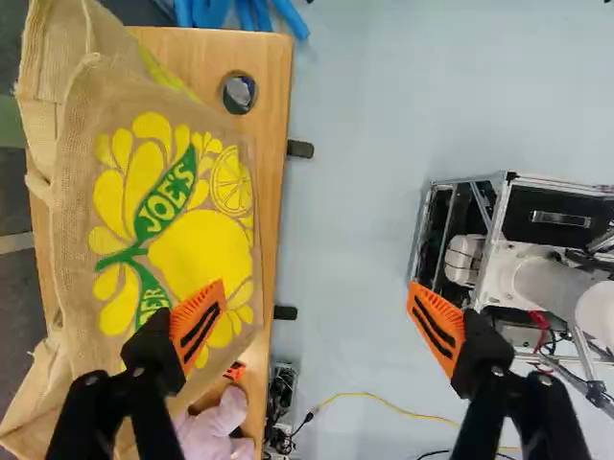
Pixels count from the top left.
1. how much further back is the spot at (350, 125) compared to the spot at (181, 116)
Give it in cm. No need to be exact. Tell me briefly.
About 80 cm.
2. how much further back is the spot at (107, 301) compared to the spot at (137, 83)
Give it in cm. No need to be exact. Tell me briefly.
About 5 cm.
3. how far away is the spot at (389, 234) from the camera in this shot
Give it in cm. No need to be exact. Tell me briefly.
Maybe 117 cm.
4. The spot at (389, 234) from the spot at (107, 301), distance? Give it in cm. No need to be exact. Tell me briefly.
About 110 cm apart.
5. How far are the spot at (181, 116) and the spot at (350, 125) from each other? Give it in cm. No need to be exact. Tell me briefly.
About 95 cm apart.
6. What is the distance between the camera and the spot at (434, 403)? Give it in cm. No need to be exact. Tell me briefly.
134 cm or so.
